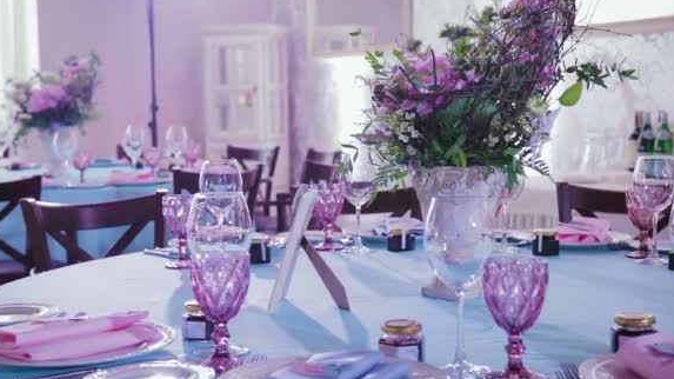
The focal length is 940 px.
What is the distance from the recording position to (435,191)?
1.70 m

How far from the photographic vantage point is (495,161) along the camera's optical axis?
5.38ft

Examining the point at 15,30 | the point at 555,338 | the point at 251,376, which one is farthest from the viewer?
the point at 15,30

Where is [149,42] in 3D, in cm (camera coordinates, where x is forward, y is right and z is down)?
(746, -148, -116)

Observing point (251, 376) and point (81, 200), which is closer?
point (251, 376)

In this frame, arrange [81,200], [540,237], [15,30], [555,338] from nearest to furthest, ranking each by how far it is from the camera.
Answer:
[555,338] < [540,237] < [81,200] < [15,30]

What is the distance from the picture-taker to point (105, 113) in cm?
726

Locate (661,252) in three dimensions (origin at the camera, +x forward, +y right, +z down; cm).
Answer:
(216, 75, 14)

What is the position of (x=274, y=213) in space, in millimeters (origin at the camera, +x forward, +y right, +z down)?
(7328, -485, 188)

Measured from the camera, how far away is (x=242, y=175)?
3.46m

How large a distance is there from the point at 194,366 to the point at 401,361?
29 cm

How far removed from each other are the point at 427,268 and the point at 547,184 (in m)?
2.81

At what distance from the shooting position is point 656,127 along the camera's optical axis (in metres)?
4.18

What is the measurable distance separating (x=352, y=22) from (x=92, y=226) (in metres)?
4.64

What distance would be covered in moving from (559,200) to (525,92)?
1.18m

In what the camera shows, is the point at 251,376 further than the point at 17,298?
No

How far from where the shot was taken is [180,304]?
170 cm

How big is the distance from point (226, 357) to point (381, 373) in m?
0.31

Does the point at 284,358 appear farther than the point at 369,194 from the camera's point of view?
No

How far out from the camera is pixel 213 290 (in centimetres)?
129

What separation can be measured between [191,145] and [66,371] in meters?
3.75

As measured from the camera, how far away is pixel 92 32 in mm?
7172

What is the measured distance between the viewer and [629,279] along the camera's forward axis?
6.16ft
